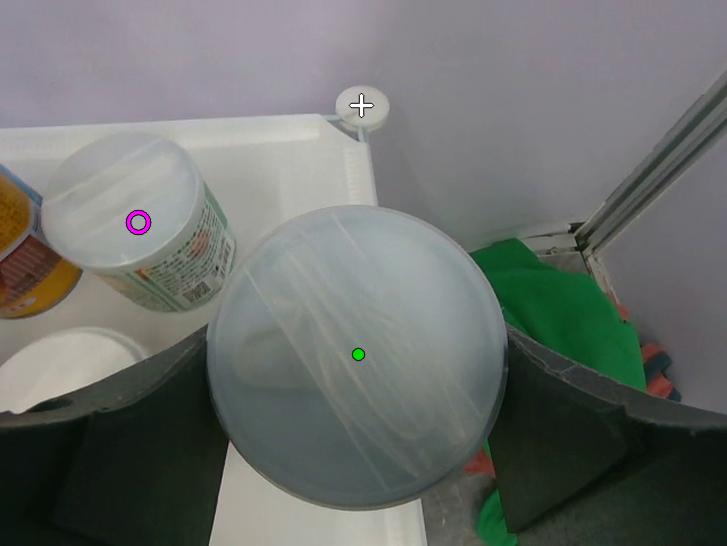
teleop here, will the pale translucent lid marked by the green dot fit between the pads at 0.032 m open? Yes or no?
no
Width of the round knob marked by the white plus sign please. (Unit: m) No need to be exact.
0.04 m
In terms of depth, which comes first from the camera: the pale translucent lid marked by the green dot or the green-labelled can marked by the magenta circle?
the pale translucent lid
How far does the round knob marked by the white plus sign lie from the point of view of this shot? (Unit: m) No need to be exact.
0.29 m
